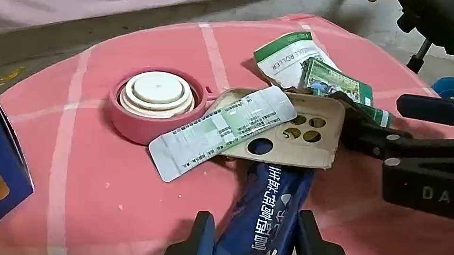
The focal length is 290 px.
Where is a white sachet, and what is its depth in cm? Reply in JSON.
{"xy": [222, 131], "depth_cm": 14.9}
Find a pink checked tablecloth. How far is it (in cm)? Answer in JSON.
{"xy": [98, 186], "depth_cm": 12.4}
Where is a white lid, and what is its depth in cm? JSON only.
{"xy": [155, 105], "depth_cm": 14.8}
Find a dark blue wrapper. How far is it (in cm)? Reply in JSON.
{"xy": [260, 243], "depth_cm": 10.8}
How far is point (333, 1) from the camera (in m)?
1.091
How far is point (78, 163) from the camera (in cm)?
13.0
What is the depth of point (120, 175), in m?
0.131
